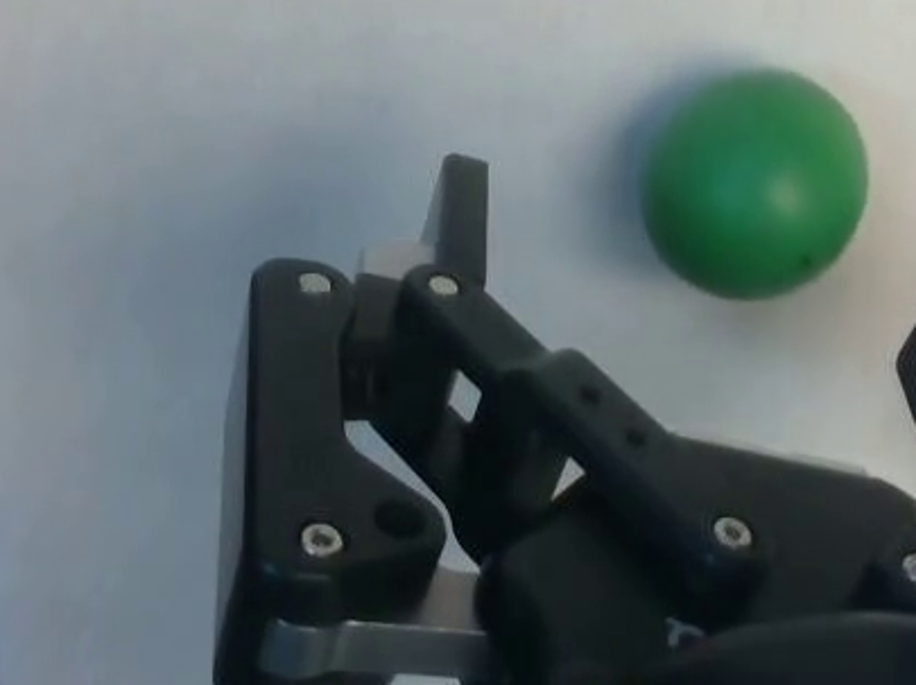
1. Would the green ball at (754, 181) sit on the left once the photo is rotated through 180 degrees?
yes
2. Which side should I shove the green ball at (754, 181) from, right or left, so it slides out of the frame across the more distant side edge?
right
